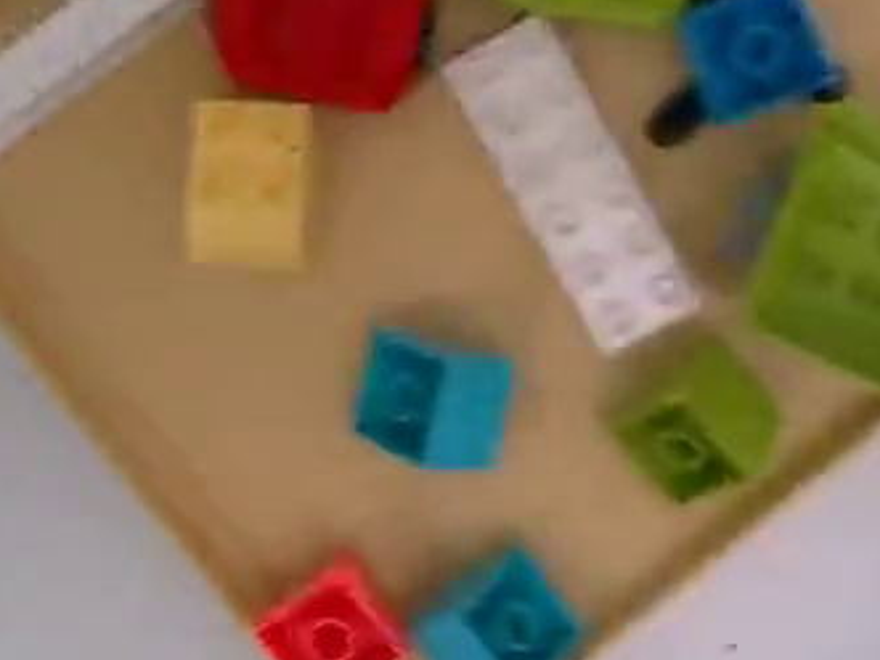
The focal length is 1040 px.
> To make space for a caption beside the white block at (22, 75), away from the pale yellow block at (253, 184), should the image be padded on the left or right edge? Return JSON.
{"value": "left"}
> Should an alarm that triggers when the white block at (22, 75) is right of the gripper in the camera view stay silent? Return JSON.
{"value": "yes"}
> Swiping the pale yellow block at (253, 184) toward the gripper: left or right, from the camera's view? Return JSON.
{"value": "right"}
